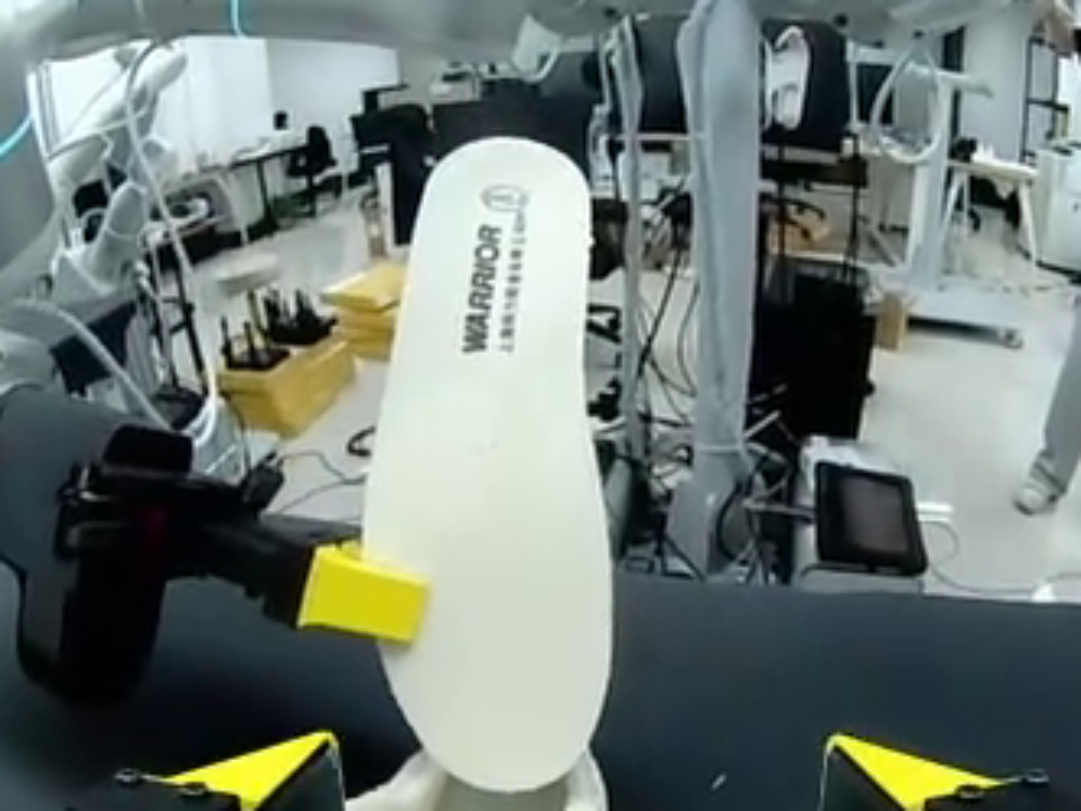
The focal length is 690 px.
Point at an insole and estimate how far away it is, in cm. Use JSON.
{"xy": [483, 503], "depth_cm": 22.9}
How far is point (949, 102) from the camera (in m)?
2.67
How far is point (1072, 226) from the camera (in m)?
3.59
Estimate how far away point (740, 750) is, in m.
0.32
